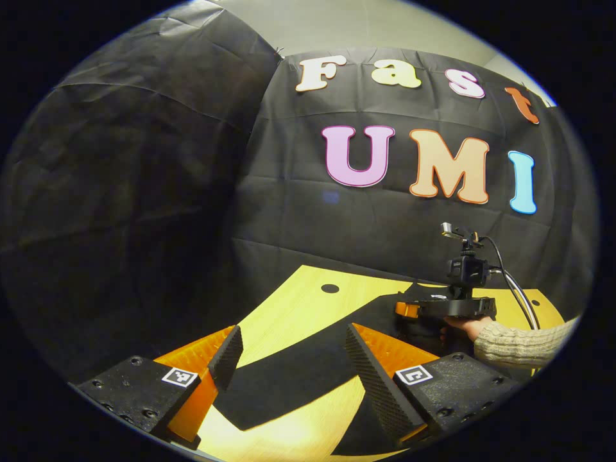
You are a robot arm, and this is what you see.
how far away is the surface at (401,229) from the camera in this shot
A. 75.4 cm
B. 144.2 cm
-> A
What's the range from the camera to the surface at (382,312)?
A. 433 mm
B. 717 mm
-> A
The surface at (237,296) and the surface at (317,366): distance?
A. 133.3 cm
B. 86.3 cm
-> B
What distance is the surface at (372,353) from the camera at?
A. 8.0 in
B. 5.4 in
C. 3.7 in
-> C
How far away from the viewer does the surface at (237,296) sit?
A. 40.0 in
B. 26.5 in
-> A
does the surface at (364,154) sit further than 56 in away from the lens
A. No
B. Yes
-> A
